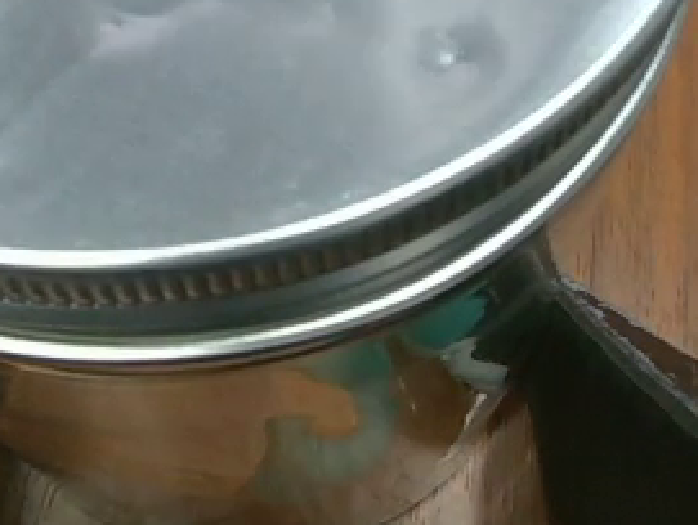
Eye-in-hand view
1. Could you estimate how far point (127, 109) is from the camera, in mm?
59 mm
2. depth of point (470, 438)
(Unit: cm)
13.6 cm
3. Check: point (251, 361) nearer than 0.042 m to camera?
no
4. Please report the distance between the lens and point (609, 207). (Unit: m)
0.165 m
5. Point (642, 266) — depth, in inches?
6.3 in
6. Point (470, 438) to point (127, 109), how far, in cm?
8.8 cm
